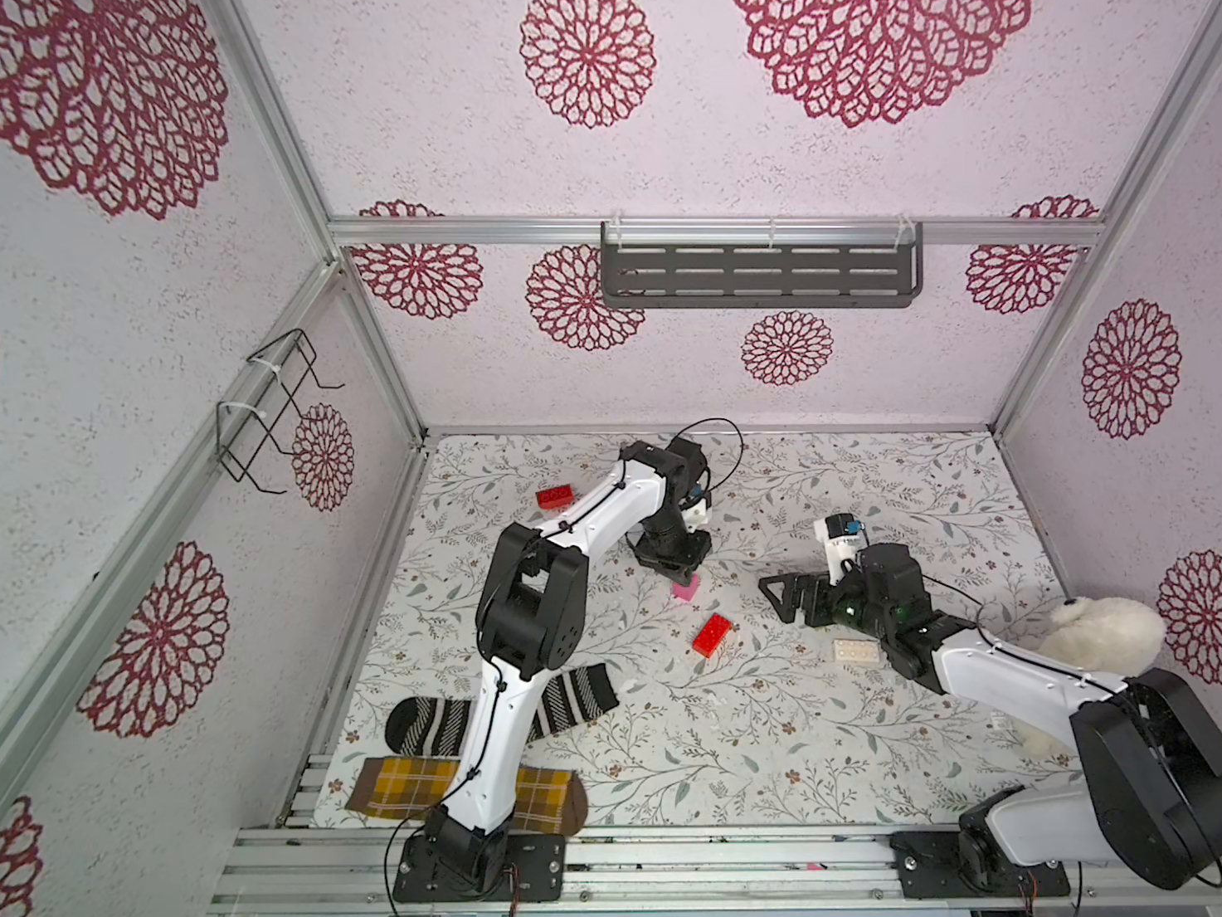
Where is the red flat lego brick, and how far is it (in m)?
(717, 629), 0.946 m
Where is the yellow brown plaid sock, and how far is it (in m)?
(548, 801), 0.804 m
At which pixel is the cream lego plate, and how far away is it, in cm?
(842, 650), 92.4 cm
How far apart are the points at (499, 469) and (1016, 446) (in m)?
1.038
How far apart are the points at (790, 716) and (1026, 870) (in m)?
0.316
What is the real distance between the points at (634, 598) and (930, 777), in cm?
49.2
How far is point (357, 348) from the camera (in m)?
1.073
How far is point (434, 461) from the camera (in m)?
1.195
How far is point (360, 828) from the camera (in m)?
0.791
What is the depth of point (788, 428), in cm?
128.4
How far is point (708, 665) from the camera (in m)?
0.926
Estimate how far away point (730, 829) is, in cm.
78.6
